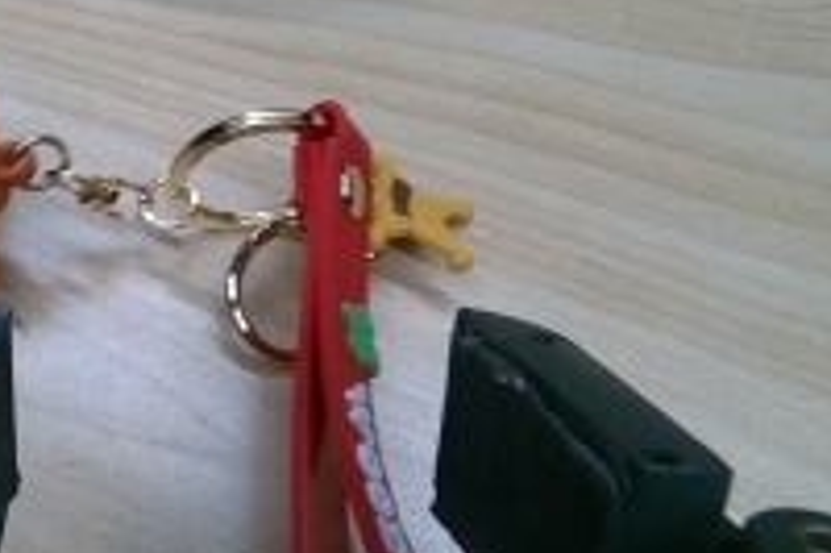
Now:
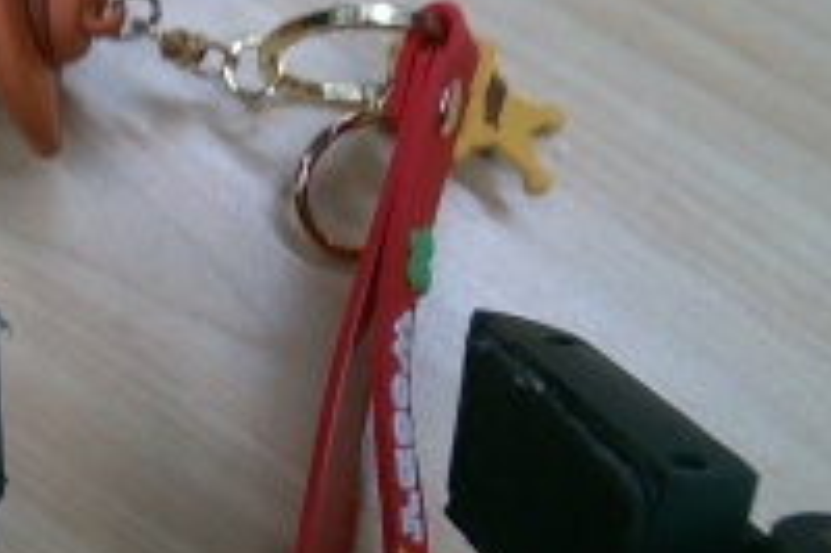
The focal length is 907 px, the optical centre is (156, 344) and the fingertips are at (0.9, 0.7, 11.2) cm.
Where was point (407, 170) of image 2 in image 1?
[324, 248]
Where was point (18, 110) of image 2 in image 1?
out of view
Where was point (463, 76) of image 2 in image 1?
[360, 166]
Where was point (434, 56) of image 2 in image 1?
[325, 145]
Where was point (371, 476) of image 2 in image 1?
out of view
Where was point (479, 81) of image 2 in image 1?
[381, 177]
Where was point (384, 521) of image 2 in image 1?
out of view
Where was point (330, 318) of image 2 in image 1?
[289, 423]
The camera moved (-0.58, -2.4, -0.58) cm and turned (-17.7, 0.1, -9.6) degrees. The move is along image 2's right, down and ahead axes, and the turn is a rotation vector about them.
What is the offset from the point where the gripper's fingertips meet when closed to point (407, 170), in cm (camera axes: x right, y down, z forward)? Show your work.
Match in image 1: (324, 248)
Lens distortion: small
With the camera's turn undone = (324, 248) rotated by (17.7, -0.1, 9.6) degrees = (375, -20)
Disparity in y = -20 − 170 = -190 px
Pixels from centre = -20 − 344 = -364 px
Depth = (focal length × move down − pixels from centre × move ahead) ÷ disparity = (907 × (-2.4) − (-364) × (-0.58)) ÷ (-190) = (-2176.8 − 211.12) ÷ (-190) = -2387.92 ÷ (-190) = 12.6 cm
Right of the camera = (x − centre x) × depth ÷ focal length = (407 − 156) × 12.6 ÷ 907 = 3.5 cm
Down from the camera = (y − centre y) × depth ÷ focal length = (170 − 344) × 12.6 ÷ 907 = -2.4 cm
From the fingertips = (right, down, depth) − fingertips = (3.5, -2.4, 12.6) − (0.9, 0.7, 11.2) = (2.6, -3.1, 1.4) cm
If I closed now, would that point be between the fingertips? no
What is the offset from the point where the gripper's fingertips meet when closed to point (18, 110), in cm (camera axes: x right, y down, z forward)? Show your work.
Match in image 1: out of view, so can't triangulate
Depth ≈ 12.0 cm
Right of the camera = (x − centre x) × depth ÷ focal length = (18 − 156) × 12.0 ÷ 907 = -1.8 cm
Down from the camera = (y − centre y) × depth ÷ focal length = (110 − 344) × 12.0 ÷ 907 = -3.1 cm
From the fingertips = (right, down, depth) − fingertips = (-1.8, -3.1, 12.0) − (0.9, 0.7, 11.2) = (-2.7, -3.8, 0.8) cm
If I closed now, would that point be between the fingertips? no
